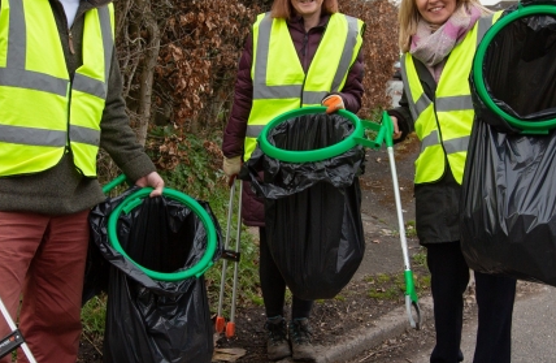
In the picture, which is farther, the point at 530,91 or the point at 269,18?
the point at 269,18

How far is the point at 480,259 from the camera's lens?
2.64m

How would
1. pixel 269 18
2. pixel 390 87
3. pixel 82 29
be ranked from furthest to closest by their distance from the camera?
pixel 390 87 → pixel 269 18 → pixel 82 29

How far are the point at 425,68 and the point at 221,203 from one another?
2660 millimetres

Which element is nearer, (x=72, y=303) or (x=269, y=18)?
(x=72, y=303)

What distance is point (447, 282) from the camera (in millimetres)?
3102

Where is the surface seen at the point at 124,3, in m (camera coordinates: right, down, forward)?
(-0.90, -1.03, 4.39)

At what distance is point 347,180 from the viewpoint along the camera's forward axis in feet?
9.73

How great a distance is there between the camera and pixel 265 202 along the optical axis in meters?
3.10

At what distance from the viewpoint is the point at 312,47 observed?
349 cm

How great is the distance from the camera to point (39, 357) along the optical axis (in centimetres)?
281

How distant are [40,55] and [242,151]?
1.31 m

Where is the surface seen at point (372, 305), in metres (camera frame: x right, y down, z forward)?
(0.55, 0.72, 4.32)

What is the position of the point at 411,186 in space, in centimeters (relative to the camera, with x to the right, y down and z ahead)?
(139, 6, 779)

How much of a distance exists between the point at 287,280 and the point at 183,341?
0.64 meters

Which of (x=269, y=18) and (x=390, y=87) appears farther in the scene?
(x=390, y=87)

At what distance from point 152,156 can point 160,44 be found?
2.48ft

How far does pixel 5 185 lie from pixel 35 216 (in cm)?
15

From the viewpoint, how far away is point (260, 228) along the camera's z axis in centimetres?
346

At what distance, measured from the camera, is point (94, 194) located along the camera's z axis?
2.74 metres

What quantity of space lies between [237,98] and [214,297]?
1294 millimetres

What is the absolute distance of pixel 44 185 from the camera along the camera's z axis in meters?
2.51

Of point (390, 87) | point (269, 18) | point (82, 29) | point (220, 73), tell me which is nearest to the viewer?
point (82, 29)
